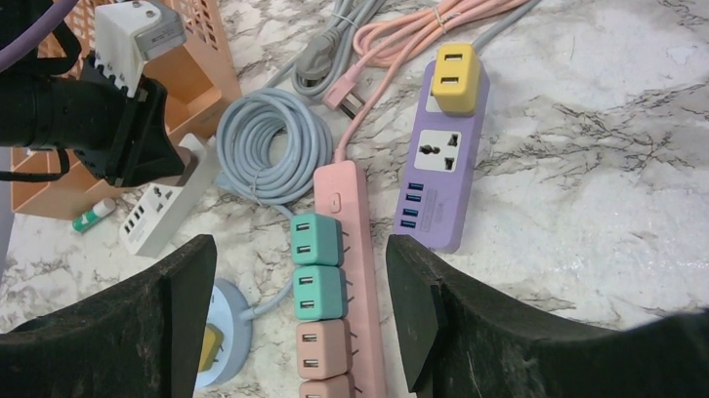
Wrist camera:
(1) Would the yellow plug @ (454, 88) lead if the yellow plug and the white power strip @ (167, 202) got reeled in toward the camera together? Answer in JSON.
Solution: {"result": "yes"}
(2) Pulled directly away from the camera, would the white power strip lead the way ahead of the yellow plug? Answer in JSON.
Solution: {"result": "yes"}
(3) If a cursor that belongs on the yellow plug sat on the white power strip instead, which way would it be off, right or left? Answer in JSON.
Solution: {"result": "left"}
(4) Would a gripper entering from the right border of the photo reach the white power strip sooner than one entering from the left border? Answer in JSON.
Solution: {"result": "no"}
(5) Viewing this photo on a small screen that starts at the top and scrolls down, which of the white power strip or the yellow plug comes into view last? Answer in JSON.
Solution: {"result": "the white power strip"}
(6) Which edge of the image, left or right, is the gripper closer to than the yellow plug is? Answer in JSON.
Solution: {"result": "left"}
